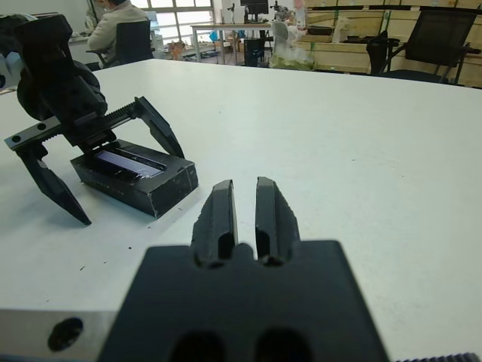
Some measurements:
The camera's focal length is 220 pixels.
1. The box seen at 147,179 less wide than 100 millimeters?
yep
